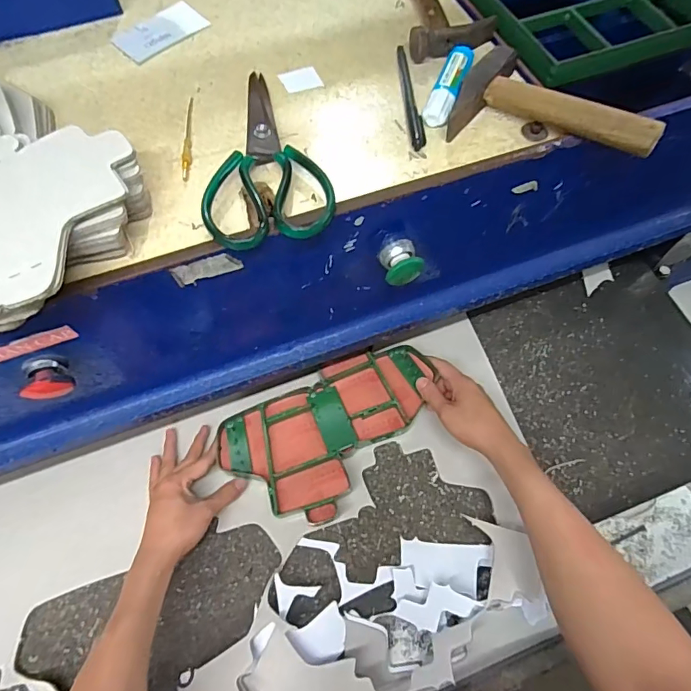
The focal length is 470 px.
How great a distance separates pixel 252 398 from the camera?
0.650 meters

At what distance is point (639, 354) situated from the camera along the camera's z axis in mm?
685

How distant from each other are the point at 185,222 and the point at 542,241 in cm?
39.7

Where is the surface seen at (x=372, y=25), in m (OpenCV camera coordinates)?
(0.029, -0.337, 0.499)

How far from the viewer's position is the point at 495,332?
694 millimetres

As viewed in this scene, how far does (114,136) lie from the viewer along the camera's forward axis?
0.364m

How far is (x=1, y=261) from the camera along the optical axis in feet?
0.998

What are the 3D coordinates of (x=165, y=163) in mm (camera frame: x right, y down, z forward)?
(-158, -160, 417)

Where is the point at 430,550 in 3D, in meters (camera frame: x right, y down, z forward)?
(0.101, 0.245, 0.567)

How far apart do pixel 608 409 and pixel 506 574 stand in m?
0.277

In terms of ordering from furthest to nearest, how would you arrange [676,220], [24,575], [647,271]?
[647,271]
[676,220]
[24,575]

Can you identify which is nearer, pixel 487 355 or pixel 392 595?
pixel 392 595

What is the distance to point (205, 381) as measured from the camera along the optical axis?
52.7 centimetres

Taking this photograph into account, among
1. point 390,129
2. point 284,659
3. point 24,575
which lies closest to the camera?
point 390,129

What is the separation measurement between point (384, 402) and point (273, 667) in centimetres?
31.6

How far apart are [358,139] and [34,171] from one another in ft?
0.852

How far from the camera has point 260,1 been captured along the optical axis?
0.511m

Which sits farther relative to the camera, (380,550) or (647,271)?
(647,271)

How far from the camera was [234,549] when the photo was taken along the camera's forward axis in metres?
0.574

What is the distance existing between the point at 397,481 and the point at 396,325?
0.202 metres

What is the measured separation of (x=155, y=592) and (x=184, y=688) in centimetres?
13.4

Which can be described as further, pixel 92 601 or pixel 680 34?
pixel 92 601

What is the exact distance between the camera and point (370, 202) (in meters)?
0.385
